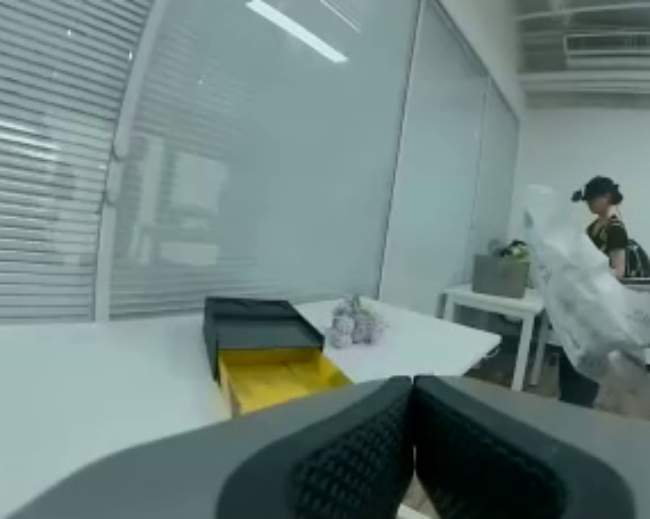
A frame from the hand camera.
Find the distance between the point at (x=623, y=33) and the camera.
[A] 3.66 m
[B] 1.77 m
[B] 1.77 m
does the point at (x=253, y=171) sit further than 2 m away from the lens
[A] No
[B] Yes
[A] No
What's the depth of the point at (x=639, y=299) in this frame?
[A] 0.10 m
[B] 0.07 m
[A] 0.10 m
Taking depth into account, what's the distance between the point at (x=292, y=92) and the point at (x=612, y=33)?
[A] 5.05 m
[B] 15.09 m
[C] 8.73 m
[D] 2.92 m
[D] 2.92 m
The point at (x=410, y=89) or the point at (x=471, y=105): which one is farther away from the camera?
[A] the point at (x=410, y=89)
[B] the point at (x=471, y=105)
[B] the point at (x=471, y=105)
What is the distance between the camera and the point at (x=612, y=33)?
[A] 3.84 m
[B] 0.42 m
[C] 0.88 m
[D] 1.83 m
[D] 1.83 m
